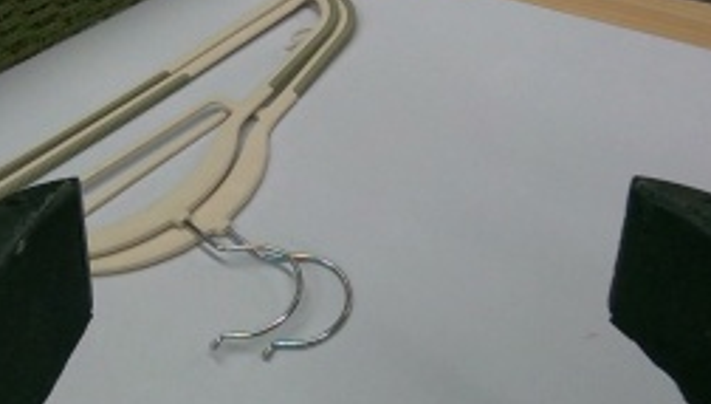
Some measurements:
camera proximity the point at [639, 241] vs the point at [148, 108]	The point at [639, 241]
range to the point at [376, 94]	0.363 m
camera range to the point at [232, 72]	0.392 m
distance camera to the point at [232, 272]	0.274 m
distance camera to the point at [692, 329]	0.088 m
